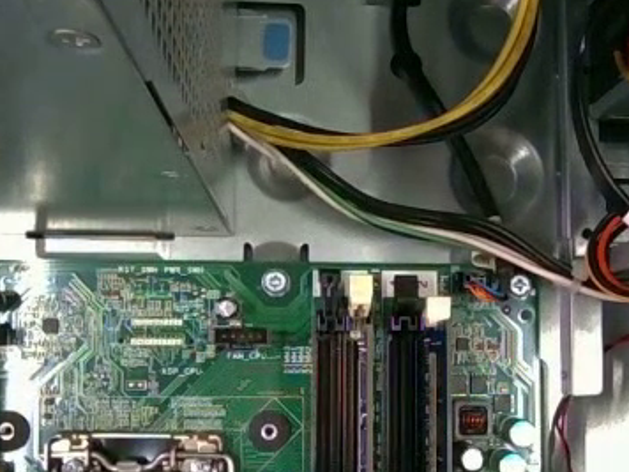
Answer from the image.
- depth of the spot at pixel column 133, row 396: 20 centimeters.
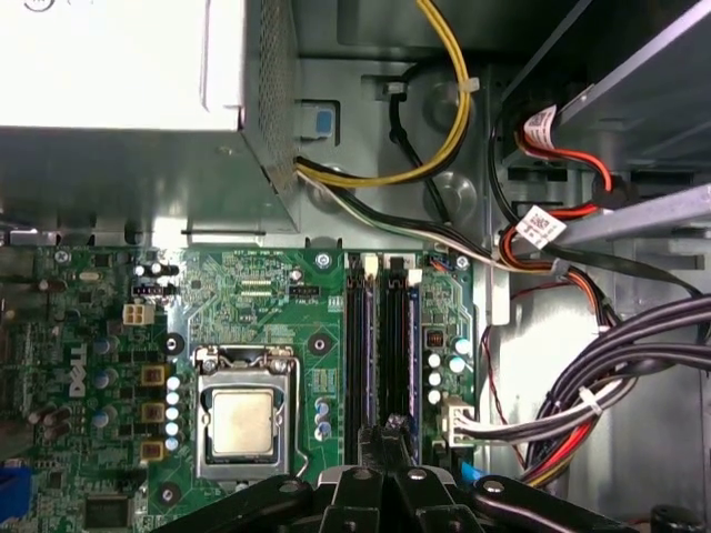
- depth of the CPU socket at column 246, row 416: 22 centimeters.
